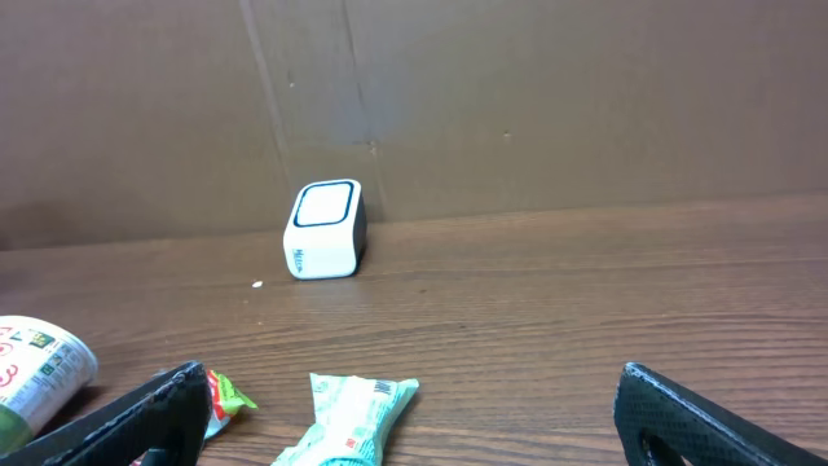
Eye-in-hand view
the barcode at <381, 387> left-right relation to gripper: left
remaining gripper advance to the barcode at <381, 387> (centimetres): 15
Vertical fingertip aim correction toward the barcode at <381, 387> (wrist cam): down
